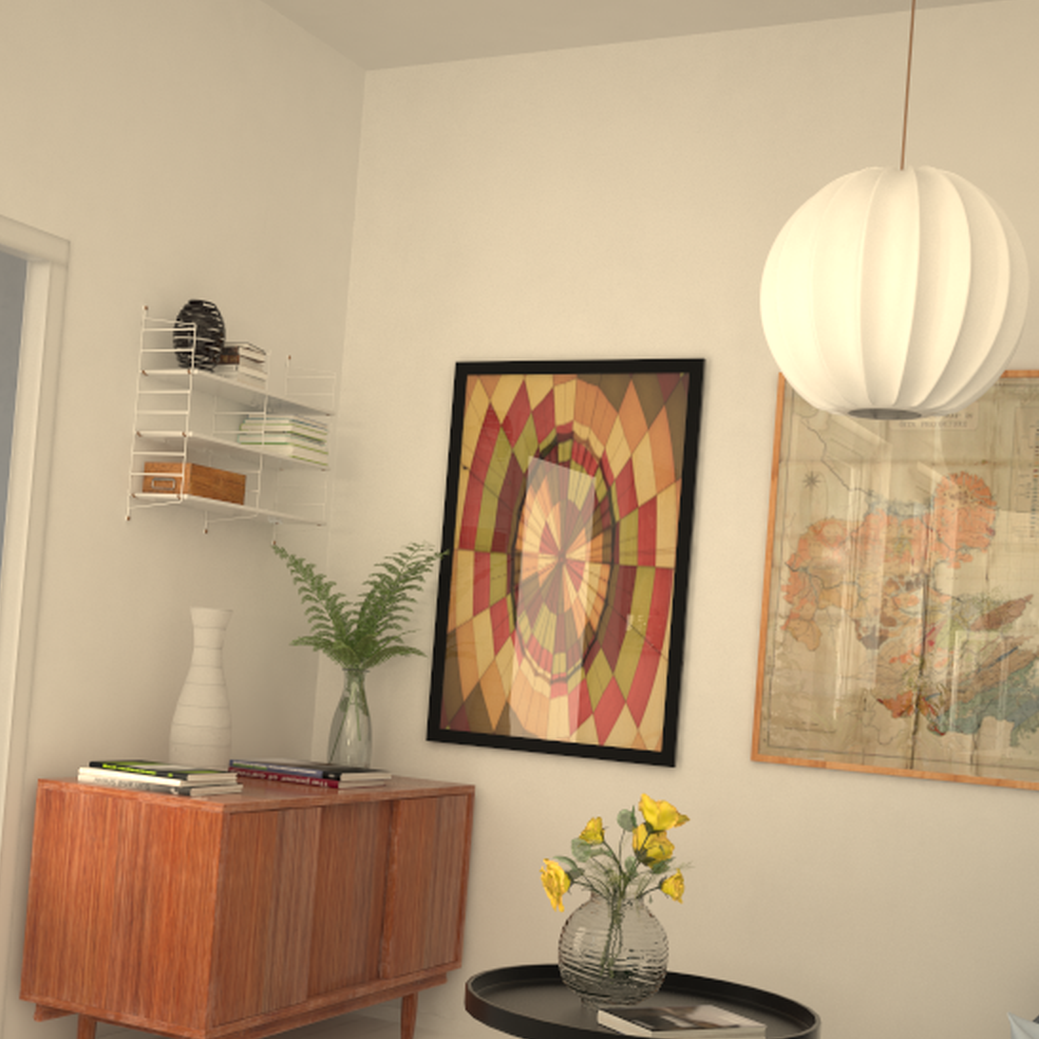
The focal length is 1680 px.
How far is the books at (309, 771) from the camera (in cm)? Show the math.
Edges: (229, 765), (391, 777)
Real size ≈ 44.3 cm
Size in the image = √((391 − 229)² + (777 − 765)²) = 162 px
Depth = focal length × real size ÷ size in the image = 1680 × 44.3 ÷ 162 = 459.4 cm
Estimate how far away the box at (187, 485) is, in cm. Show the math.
Edges: (141, 475), (245, 487)
Real size ≈ 27.6 cm
Size in the image = √((245 − 141)² + (487 − 475)²) = 105 px
Depth = focal length × real size ÷ size in the image = 1680 × 27.6 ÷ 105 = 441.6 cm
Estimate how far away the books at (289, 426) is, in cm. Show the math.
Edges: (242, 423), (327, 426)
Real size ≈ 24.3 cm
Size in the image = √((327 − 242)² + (426 − 423)²) = 85 px
Depth = focal length × real size ÷ size in the image = 1680 × 24.3 ÷ 85 = 480.3 cm
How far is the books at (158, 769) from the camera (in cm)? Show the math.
Edges: (89, 762), (236, 778)
Real size ≈ 35.8 cm
Size in the image = √((236 − 89)² + (778 − 762)²) = 148 px
Depth = focal length × real size ÷ size in the image = 1680 × 35.8 ÷ 148 = 406.4 cm
